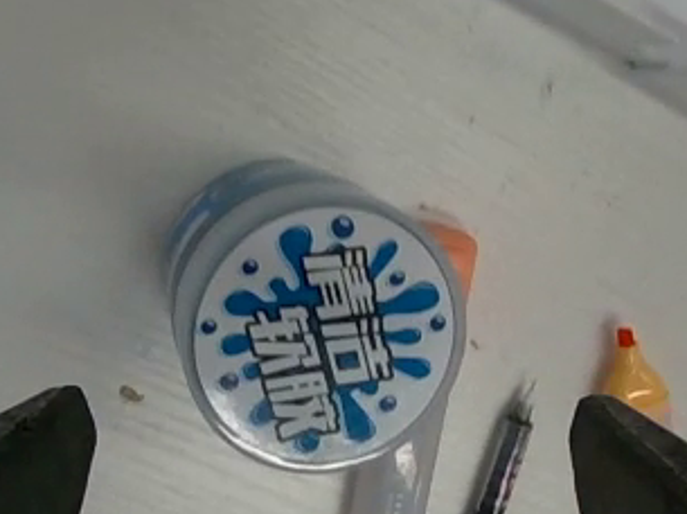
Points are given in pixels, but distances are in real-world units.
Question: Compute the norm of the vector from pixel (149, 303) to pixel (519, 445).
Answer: Approx. 12.4 centimetres.

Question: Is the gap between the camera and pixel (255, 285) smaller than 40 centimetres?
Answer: Yes.

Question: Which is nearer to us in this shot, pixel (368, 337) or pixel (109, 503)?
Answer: Pixel (368, 337).

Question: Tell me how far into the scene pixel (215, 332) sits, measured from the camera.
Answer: Approx. 18.6 centimetres.

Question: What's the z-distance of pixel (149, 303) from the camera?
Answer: Approx. 25.1 centimetres.

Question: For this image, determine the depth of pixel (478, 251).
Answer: Approx. 27.0 centimetres.

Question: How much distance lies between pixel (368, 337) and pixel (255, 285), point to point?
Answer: Approx. 2.8 centimetres.

